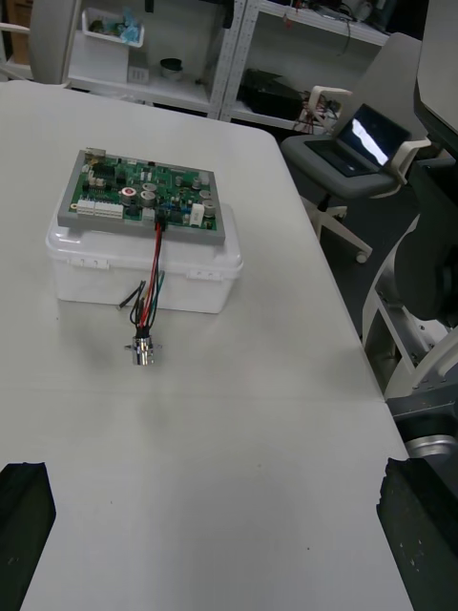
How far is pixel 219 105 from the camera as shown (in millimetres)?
2580

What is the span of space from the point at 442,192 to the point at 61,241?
40.6 cm

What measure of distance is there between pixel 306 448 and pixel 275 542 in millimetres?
114

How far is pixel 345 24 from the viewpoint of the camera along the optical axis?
7.513 ft

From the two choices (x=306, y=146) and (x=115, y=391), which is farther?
(x=306, y=146)

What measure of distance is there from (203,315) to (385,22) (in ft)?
9.232

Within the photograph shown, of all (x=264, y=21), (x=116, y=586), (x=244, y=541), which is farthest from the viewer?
(x=264, y=21)

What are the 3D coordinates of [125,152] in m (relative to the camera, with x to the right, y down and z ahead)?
(-0.226, -0.342, 0.838)

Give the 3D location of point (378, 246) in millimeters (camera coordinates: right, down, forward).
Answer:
(870, -328, 2130)

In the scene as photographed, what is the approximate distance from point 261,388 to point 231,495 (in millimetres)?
145

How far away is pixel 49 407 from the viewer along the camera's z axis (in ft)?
1.353

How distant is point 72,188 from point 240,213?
396 mm

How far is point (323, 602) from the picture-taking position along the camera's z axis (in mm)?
348

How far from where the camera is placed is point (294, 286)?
66.1 centimetres

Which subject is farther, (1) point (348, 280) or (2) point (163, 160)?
(1) point (348, 280)

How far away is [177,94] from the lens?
255.8 cm

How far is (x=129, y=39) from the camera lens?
217.4 centimetres

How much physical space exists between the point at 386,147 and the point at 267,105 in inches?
47.74

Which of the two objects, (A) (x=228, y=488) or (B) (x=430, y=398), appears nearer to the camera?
(A) (x=228, y=488)

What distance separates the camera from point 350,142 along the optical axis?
182.2 centimetres

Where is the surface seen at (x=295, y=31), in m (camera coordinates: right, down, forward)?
(0.489, -1.918, 2.606)

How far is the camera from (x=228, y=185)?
851 millimetres

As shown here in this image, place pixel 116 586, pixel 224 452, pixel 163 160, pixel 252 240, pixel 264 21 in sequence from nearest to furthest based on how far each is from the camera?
pixel 116 586
pixel 224 452
pixel 252 240
pixel 163 160
pixel 264 21
